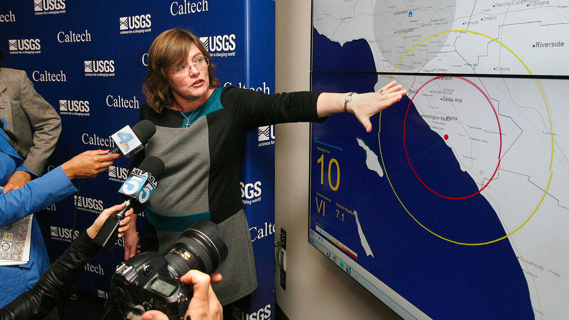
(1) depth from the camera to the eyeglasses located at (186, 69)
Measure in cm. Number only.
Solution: 133.8
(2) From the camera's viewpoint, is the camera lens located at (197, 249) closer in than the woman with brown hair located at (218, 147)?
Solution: yes
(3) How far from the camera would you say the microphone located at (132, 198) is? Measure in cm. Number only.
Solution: 110.7
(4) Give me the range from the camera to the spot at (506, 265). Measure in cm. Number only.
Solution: 92.6
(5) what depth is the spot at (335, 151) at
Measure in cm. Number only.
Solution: 143.0
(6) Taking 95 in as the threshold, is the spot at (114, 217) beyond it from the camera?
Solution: no
